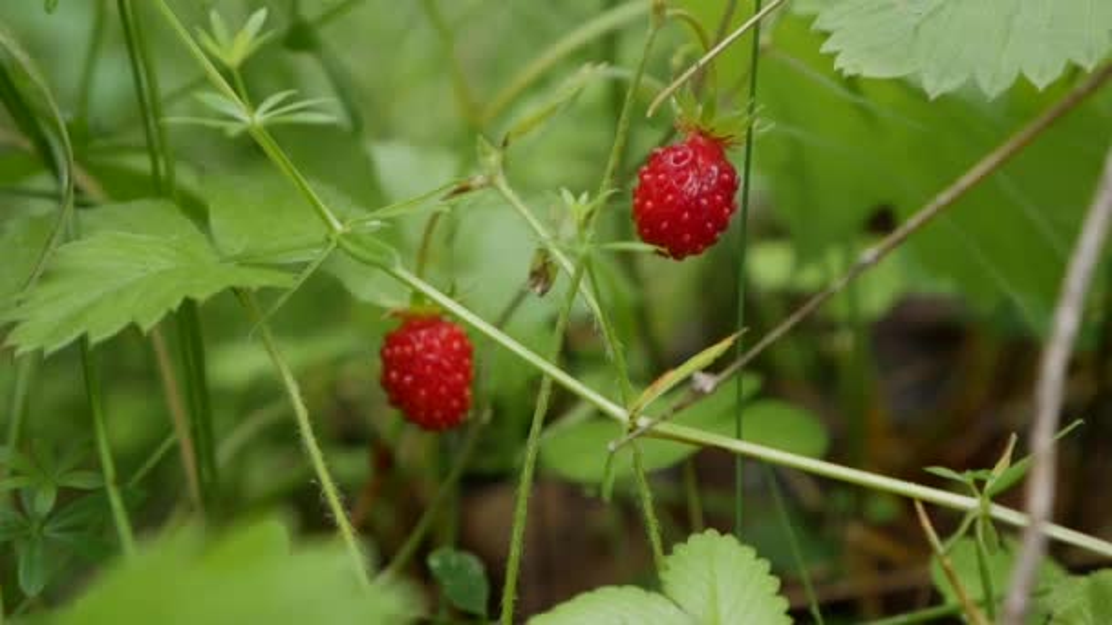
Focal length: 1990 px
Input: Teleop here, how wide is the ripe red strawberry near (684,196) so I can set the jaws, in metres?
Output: Approximately 0.011 m.
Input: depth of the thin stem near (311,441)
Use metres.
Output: Approximately 0.212 m.
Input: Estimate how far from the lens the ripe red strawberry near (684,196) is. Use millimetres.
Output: Approximately 215 mm.
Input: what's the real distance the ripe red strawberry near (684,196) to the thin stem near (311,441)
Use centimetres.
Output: Approximately 4.8 cm.
